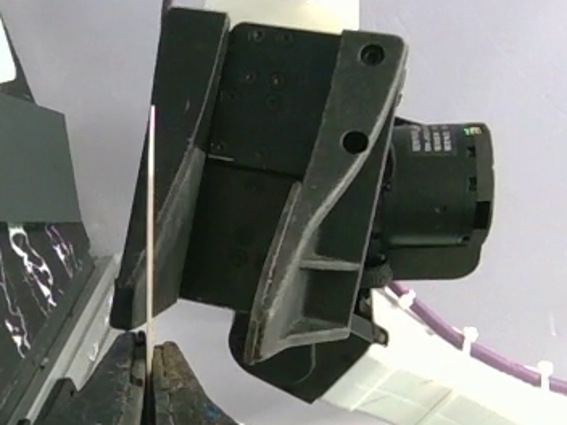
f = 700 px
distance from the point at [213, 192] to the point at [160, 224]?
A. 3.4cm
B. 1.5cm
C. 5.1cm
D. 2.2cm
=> C
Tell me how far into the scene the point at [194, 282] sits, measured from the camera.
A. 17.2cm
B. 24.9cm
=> B
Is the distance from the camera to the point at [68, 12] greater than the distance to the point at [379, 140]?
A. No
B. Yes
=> B
